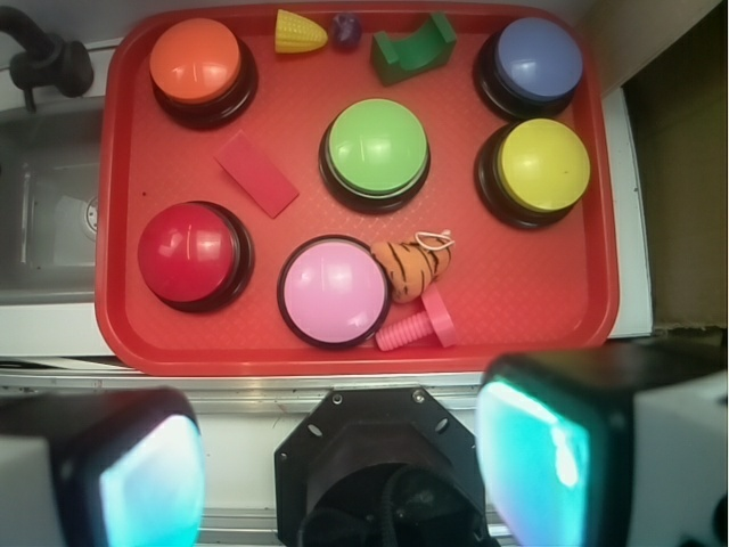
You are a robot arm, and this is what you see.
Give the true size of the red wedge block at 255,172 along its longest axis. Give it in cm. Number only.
6.4
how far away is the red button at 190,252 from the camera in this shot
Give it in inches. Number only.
10.3
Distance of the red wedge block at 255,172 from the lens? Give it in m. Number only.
0.285
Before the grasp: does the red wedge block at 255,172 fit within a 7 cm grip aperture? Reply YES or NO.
YES
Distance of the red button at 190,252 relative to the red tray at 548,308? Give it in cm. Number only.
27.3
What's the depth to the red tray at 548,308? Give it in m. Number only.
0.291
